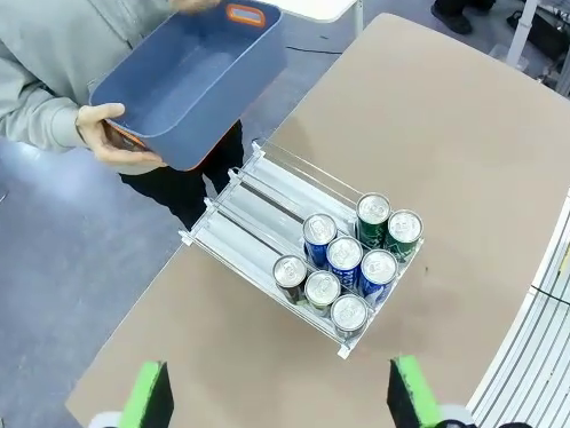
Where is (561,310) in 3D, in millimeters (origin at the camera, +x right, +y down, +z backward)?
(605, 201, -740)

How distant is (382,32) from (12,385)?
2.135 metres

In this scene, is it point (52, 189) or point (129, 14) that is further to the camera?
point (52, 189)

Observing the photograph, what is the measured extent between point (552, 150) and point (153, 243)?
5.247 feet

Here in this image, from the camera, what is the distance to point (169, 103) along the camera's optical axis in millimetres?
655

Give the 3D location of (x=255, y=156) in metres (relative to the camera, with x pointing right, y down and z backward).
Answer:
(-0.059, -0.117, -0.829)

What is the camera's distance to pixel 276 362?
0.667 meters

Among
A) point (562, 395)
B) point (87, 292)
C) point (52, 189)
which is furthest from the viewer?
point (52, 189)

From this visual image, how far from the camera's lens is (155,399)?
11.7cm

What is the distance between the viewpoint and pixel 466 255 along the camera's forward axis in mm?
694

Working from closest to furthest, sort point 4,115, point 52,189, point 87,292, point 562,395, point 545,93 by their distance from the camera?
1. point 4,115
2. point 562,395
3. point 545,93
4. point 87,292
5. point 52,189

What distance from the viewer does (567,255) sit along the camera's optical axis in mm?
788

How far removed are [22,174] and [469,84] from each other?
237.2 centimetres

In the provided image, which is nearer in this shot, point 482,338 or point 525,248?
point 482,338

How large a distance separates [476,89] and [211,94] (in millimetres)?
630

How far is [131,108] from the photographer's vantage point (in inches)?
25.04

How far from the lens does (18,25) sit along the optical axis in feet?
1.584

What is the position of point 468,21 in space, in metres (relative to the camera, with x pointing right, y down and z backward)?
(1.090, -1.163, -2.110)

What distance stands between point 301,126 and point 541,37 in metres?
2.118

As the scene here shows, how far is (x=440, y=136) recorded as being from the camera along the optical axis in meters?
0.802

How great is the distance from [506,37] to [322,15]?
1723 millimetres

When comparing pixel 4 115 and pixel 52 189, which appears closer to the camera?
pixel 4 115

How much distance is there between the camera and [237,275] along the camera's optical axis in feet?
2.430
